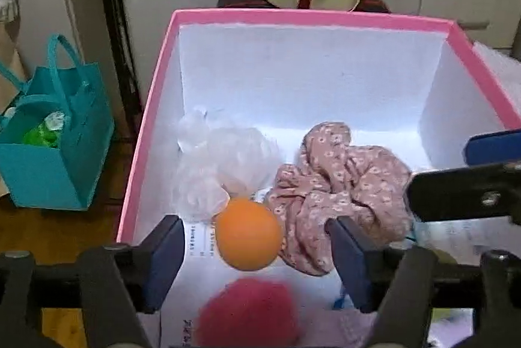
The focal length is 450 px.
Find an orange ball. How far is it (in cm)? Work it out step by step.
Pixel: (249, 234)
Endpoints: (222, 211), (272, 261)
Apparent size = sqrt((272 - 222)^2 + (261 - 211)^2) = 71 px
Actual size ≈ 4.3 cm
Distance = focal length * actual size / apparent size = 450 * 4.3 / 71 = 27.3 cm
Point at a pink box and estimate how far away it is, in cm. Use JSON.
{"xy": [152, 135], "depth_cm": 22.7}
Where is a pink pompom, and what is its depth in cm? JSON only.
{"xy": [249, 315], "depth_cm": 23.6}
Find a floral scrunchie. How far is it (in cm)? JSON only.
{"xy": [339, 189], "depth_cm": 26.4}
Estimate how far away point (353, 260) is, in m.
0.119
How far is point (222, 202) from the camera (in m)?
0.269
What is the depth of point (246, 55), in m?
0.320
